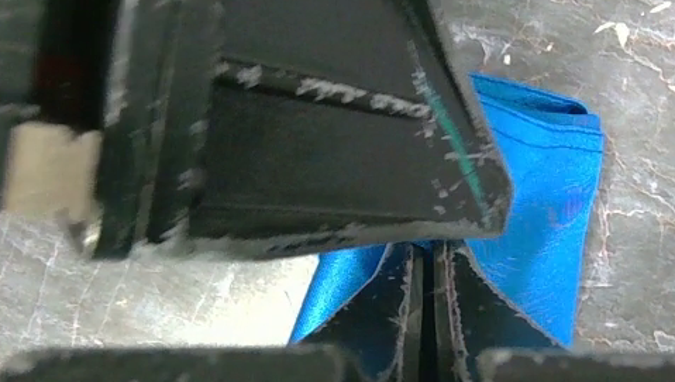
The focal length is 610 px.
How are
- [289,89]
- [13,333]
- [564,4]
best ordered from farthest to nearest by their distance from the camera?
[13,333]
[564,4]
[289,89]

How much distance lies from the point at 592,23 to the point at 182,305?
0.17m

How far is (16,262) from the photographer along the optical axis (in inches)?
9.17

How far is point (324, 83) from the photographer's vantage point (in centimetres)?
9.6

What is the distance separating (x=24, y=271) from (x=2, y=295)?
0.42 inches

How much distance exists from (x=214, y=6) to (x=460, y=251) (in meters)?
0.07

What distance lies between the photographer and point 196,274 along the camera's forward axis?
8.60 inches

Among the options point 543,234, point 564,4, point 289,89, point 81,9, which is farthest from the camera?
point 564,4

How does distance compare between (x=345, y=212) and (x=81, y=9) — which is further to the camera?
(x=345, y=212)

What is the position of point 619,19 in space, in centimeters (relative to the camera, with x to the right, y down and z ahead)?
(10.1, -6.2, 20.3)

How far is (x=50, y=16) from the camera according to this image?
0.213 feet

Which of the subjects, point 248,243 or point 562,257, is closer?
point 248,243

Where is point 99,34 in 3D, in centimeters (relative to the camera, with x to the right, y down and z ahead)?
(-2.6, -1.7, 7.2)

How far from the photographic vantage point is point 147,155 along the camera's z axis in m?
0.07

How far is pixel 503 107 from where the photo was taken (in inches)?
7.50

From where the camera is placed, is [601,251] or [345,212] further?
[601,251]

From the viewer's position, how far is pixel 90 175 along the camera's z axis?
0.07m

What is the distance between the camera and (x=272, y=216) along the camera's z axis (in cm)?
9.2

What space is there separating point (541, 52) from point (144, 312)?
0.16 meters

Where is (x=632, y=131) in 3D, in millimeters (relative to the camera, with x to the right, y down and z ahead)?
(101, -20, 195)

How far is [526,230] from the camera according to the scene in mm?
175

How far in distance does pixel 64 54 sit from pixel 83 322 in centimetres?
17.5

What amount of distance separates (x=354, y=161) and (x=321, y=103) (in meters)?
0.01
